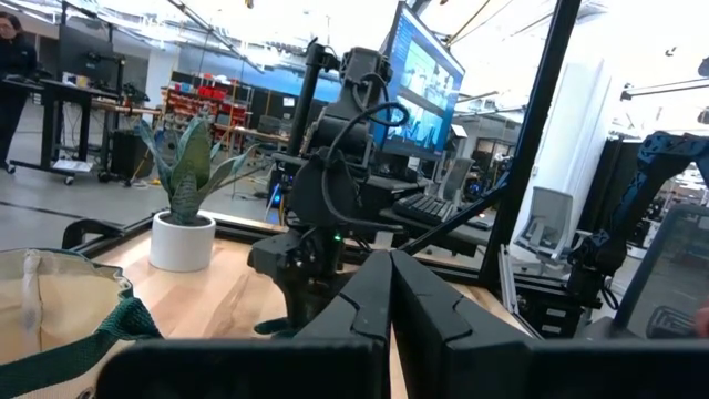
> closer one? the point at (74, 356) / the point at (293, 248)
The point at (74, 356)
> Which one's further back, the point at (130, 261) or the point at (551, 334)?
The point at (551, 334)
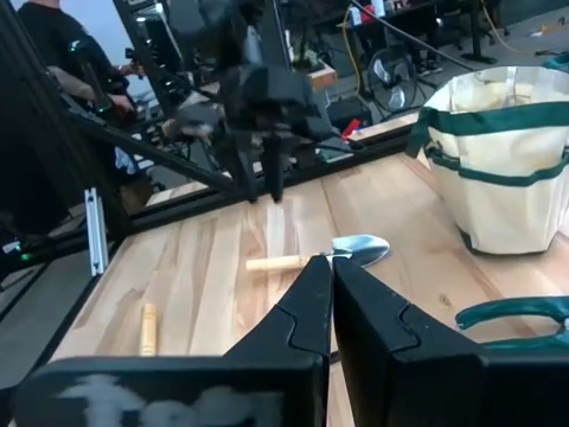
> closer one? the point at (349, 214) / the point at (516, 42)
The point at (349, 214)
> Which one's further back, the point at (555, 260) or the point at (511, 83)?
The point at (511, 83)
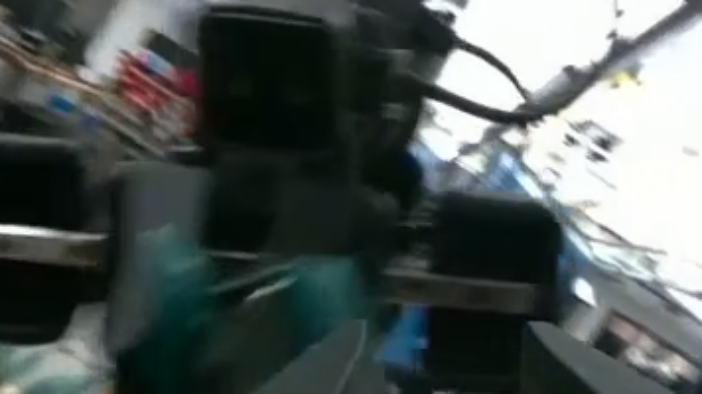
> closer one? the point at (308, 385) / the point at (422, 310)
The point at (308, 385)
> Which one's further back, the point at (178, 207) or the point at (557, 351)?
The point at (178, 207)
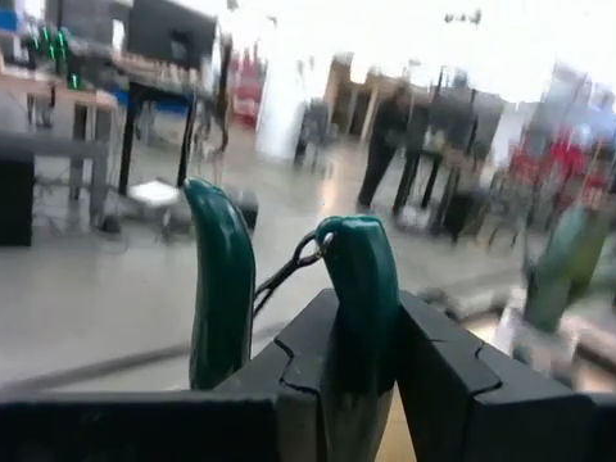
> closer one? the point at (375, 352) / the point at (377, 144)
The point at (375, 352)
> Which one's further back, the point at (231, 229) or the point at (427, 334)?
The point at (231, 229)
